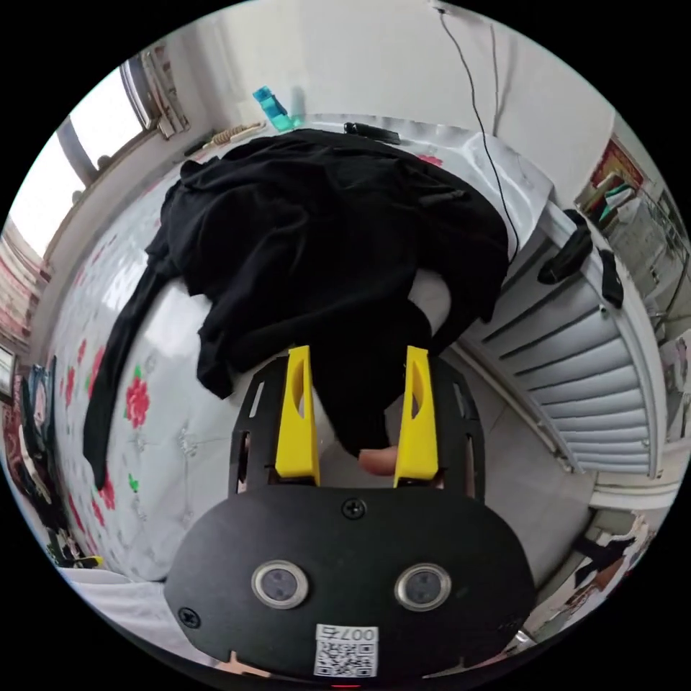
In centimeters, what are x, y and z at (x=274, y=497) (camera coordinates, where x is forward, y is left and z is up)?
(4.6, 2.1, -4.0)

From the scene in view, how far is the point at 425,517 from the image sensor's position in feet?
0.134

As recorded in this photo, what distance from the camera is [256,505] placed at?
0.143ft

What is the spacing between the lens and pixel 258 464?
0.061 m

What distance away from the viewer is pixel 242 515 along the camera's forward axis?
41 mm

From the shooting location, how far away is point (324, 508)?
4.4 centimetres

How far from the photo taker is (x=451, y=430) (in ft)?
0.227

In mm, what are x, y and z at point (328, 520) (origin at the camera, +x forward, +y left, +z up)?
(42, 5, -43)

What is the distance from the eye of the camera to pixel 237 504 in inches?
1.71

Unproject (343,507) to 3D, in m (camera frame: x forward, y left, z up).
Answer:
(0.045, 0.001, -0.041)

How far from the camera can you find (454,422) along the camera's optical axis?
72 millimetres

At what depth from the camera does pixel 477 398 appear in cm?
86.8
